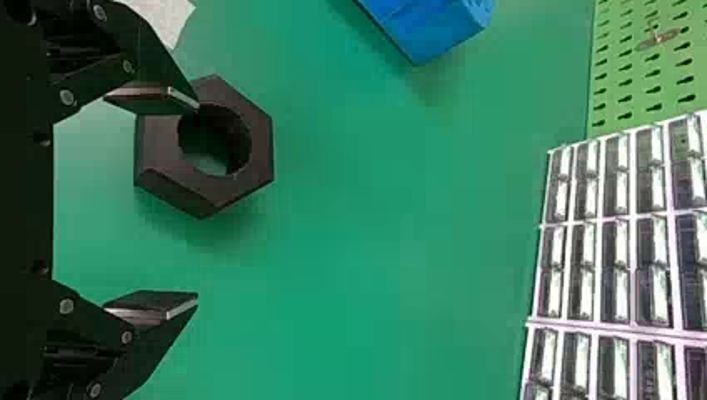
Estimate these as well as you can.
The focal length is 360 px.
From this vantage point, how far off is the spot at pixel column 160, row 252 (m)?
~0.256 metres
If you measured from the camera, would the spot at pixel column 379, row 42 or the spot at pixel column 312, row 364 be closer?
the spot at pixel column 312, row 364
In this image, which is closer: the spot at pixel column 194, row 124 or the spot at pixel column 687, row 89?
the spot at pixel column 194, row 124
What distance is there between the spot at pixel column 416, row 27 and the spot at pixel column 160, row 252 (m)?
~0.353 metres
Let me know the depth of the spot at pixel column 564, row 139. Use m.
~0.742 metres
